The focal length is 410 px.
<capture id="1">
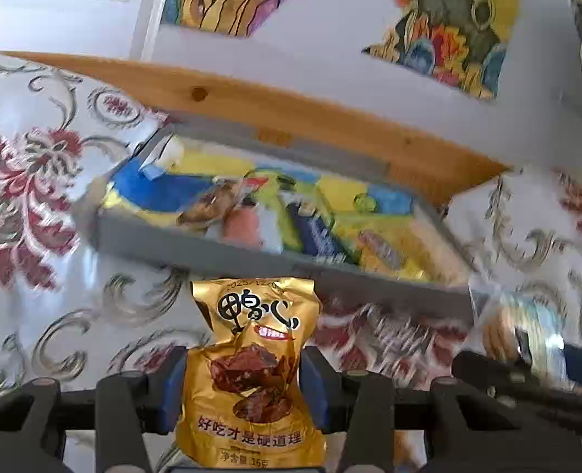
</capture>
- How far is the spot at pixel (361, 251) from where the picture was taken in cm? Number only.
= 38.3
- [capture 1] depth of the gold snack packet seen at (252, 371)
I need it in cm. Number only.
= 14.4
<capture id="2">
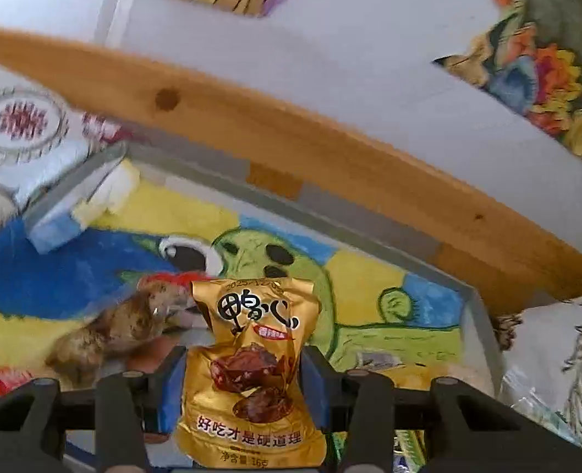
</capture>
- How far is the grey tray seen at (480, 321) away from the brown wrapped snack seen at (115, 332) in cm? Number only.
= 29.8
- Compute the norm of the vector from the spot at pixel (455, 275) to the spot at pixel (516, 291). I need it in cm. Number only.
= 7.4
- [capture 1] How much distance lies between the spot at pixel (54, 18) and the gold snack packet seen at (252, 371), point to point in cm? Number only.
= 61.3
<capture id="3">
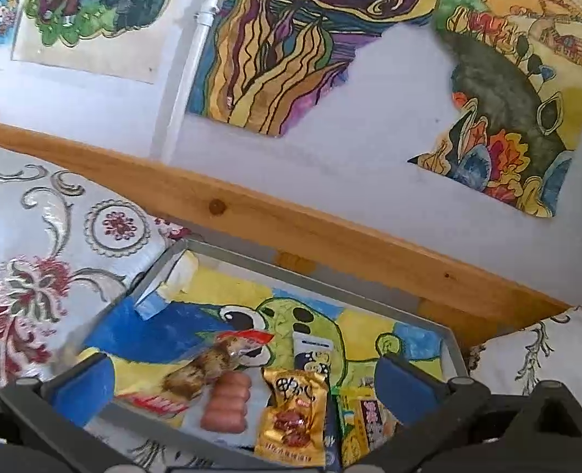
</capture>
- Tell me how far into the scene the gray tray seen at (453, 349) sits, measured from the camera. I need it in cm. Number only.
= 45.2
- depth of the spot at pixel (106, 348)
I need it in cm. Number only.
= 29.8
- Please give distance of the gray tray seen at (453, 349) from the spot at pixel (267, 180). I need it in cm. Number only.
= 31.6
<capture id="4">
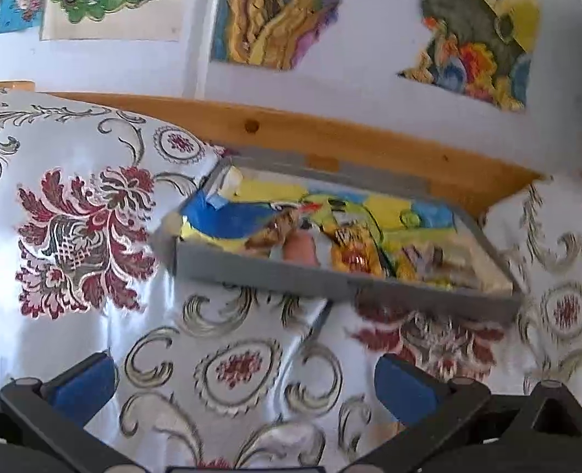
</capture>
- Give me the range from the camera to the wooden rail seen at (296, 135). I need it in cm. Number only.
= 56.4
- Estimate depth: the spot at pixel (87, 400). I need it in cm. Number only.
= 10.3
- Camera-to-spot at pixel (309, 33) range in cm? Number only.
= 57.6
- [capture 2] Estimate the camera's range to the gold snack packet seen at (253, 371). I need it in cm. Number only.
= 14.5
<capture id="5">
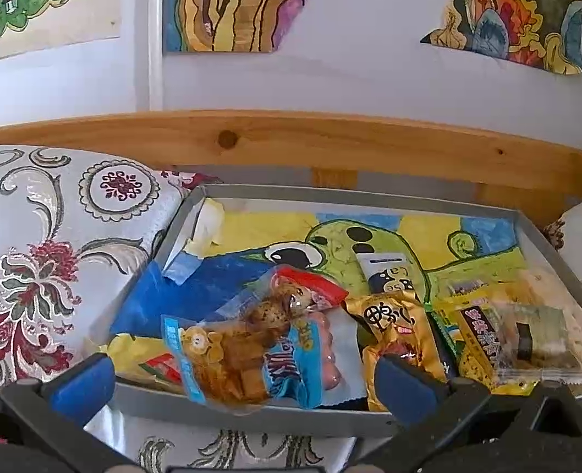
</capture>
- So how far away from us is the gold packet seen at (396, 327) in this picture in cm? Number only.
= 25.5
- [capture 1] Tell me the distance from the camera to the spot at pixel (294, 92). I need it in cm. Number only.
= 51.9
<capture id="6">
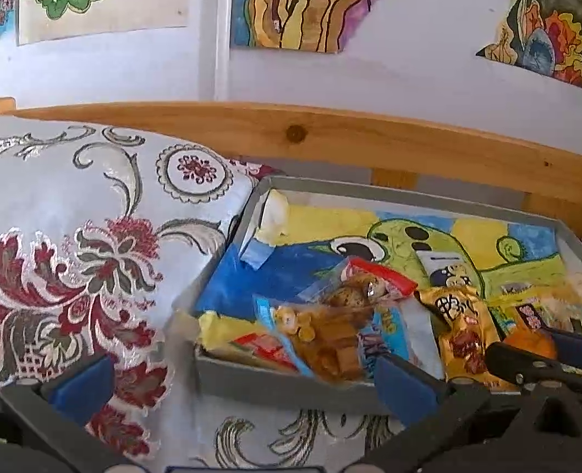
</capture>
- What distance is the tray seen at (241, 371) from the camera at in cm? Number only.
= 21.3
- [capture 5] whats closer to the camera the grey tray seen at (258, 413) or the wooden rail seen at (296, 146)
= grey tray
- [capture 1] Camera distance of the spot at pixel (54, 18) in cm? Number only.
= 47.8
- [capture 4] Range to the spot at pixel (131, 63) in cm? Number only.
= 58.4
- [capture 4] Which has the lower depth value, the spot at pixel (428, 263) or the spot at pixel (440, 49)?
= spot at pixel (428, 263)
